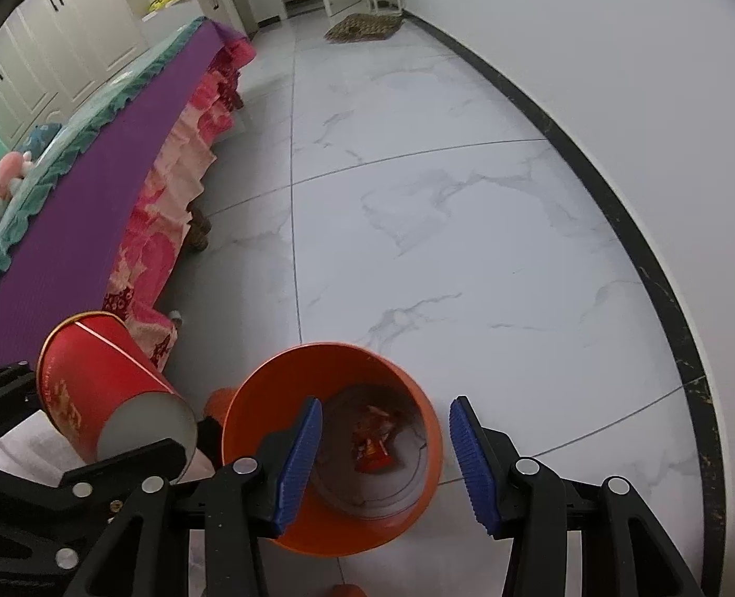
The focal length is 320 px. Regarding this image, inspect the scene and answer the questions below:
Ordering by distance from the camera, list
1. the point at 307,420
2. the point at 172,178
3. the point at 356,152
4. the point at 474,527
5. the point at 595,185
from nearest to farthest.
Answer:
the point at 307,420 → the point at 474,527 → the point at 172,178 → the point at 595,185 → the point at 356,152

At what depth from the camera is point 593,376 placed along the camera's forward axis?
500 millimetres

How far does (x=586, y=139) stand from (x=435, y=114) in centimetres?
49.6

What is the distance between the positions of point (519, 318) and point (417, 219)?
0.323 meters

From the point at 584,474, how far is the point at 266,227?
2.985ft

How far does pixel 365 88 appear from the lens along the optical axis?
3.587 ft

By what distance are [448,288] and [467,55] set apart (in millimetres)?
1199

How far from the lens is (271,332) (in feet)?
2.166

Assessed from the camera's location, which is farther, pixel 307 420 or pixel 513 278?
pixel 513 278

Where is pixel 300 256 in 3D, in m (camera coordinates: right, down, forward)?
(-0.155, -0.097, 0.737)

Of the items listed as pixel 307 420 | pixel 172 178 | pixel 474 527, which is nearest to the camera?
pixel 307 420

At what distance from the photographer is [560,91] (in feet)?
2.148

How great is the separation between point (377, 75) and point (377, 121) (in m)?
0.424

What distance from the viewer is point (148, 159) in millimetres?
510

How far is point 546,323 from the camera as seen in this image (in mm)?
567

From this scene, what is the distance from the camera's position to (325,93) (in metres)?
1.125

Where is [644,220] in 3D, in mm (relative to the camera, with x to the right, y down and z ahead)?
(628, -196, 519)

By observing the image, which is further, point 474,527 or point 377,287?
point 377,287

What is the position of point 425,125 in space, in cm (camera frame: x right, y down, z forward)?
(17.7, -55.0, 90.6)

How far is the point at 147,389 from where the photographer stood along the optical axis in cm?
9.2

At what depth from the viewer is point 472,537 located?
16.63 inches

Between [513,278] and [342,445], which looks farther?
[513,278]

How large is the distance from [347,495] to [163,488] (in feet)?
1.597
